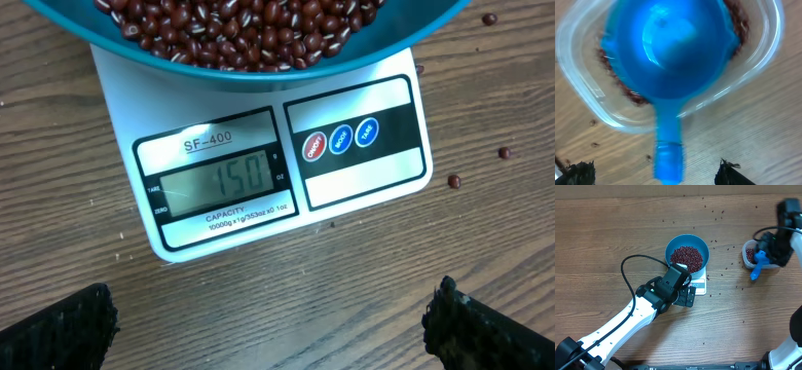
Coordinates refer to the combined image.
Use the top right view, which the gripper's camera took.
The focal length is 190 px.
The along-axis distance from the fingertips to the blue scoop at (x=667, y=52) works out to 11.3 centimetres.
